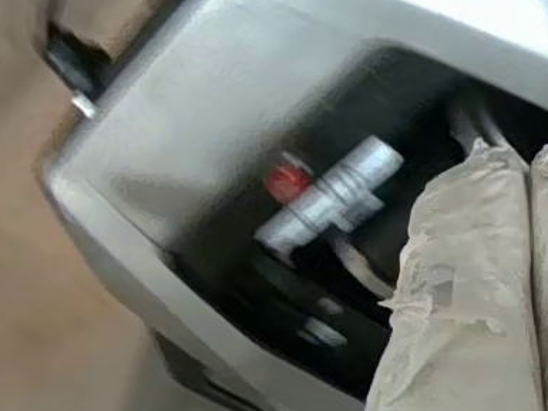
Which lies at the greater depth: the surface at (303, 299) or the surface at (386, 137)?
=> the surface at (303, 299)
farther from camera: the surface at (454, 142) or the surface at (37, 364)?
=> the surface at (37, 364)
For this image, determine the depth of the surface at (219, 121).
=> 58.2 cm
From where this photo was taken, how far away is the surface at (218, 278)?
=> 69.3 cm
